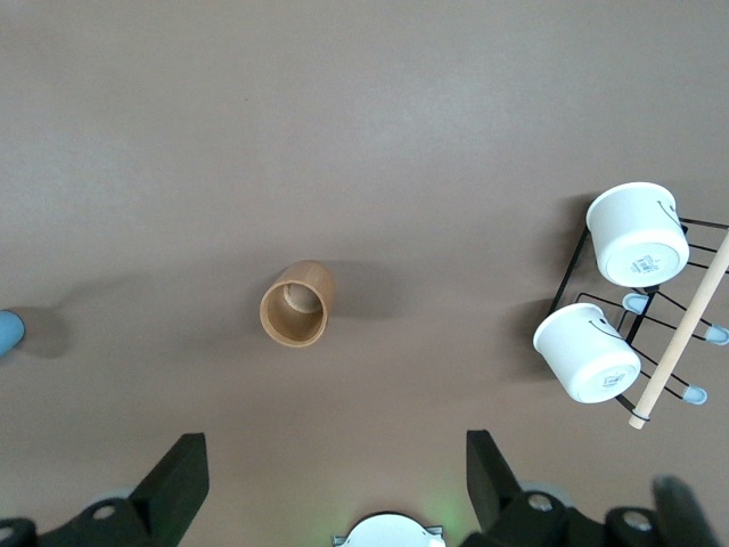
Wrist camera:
Less than 40 inches between the lens and the point at (x=399, y=72)? Return a boolean.
Answer:
True
Less than 30 inches between the lens and the point at (x=689, y=42)? Return a boolean.
Answer:
True
Less than 10 inches between the lens and the point at (x=553, y=49)? Return a boolean.
Answer:
False
Less than 58 inches between the lens and the point at (x=661, y=173)? Return a boolean.
Answer:
True
Less than 39 inches between the lens and the point at (x=281, y=362)? Return a boolean.
Answer:
True
Less than 50 inches between the lens and the point at (x=401, y=506)? Return a boolean.
Answer:
True
Work out how far the point at (x=206, y=402) is from the camera's viewpoint. Give it in inches. Tell me briefly.
Answer:
Estimated at 26.8 inches.
How far apart, point to point, are the point at (x=401, y=506) and the point at (x=689, y=42)? Give it in inches. Tell me briefly.
Answer:
Straight line: 30.6 inches.
